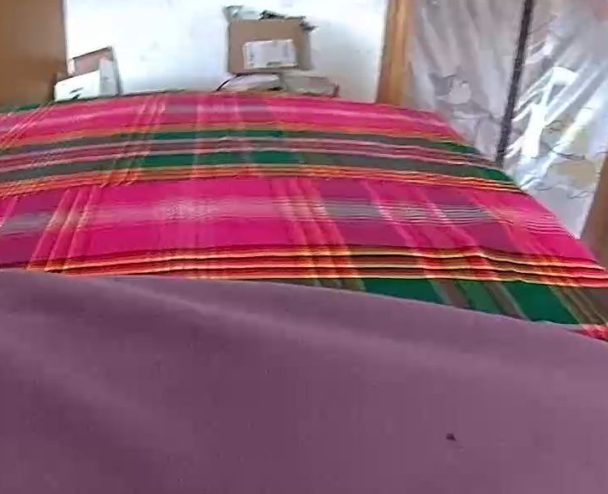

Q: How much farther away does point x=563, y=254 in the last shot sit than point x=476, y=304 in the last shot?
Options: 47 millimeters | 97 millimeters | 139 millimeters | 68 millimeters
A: 68 millimeters
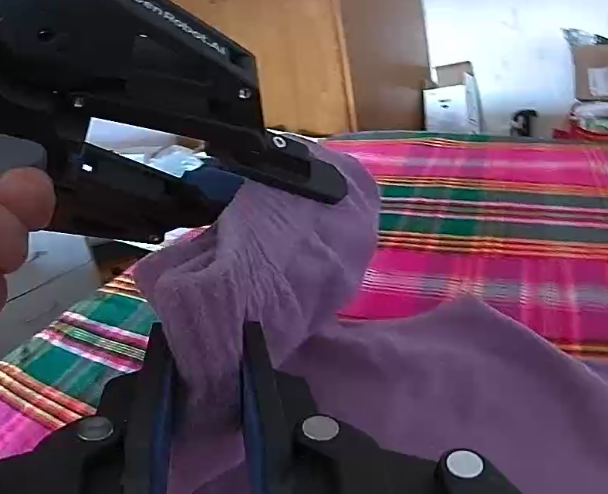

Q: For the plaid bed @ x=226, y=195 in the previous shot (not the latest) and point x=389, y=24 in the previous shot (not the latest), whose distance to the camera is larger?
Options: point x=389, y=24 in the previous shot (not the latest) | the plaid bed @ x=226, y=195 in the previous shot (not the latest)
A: point x=389, y=24 in the previous shot (not the latest)
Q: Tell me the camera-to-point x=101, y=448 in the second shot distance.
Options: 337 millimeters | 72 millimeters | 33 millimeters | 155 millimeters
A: 72 millimeters
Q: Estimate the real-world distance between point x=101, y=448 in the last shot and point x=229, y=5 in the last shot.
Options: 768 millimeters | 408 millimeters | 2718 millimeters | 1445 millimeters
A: 1445 millimeters
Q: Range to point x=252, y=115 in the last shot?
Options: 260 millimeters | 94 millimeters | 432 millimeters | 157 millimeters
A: 157 millimeters
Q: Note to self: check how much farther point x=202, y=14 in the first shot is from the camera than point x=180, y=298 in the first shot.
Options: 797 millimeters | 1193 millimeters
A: 1193 millimeters
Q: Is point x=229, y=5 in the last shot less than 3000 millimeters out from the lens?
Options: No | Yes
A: Yes
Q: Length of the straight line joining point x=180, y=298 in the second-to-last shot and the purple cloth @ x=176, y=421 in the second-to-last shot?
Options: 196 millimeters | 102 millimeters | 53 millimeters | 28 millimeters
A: 53 millimeters
